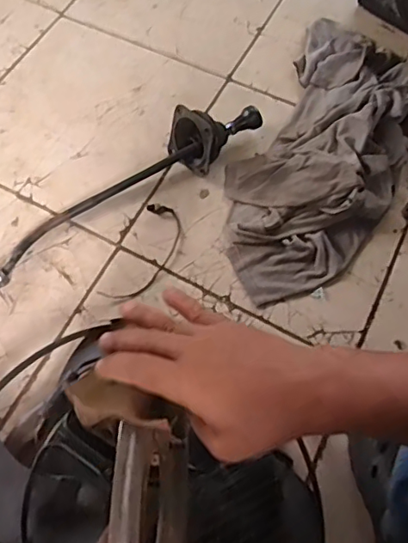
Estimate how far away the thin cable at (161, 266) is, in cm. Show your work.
Endpoints: (170, 207), (119, 302)
Real size ≈ 18.2 cm
Size in the image = √((170 - 119)² + (302 - 207)²) = 108 px
Focal length ≈ 550 px
Depth = focal length · real size / size in the image = 550 · 18.2 / 108 = 92.7 cm
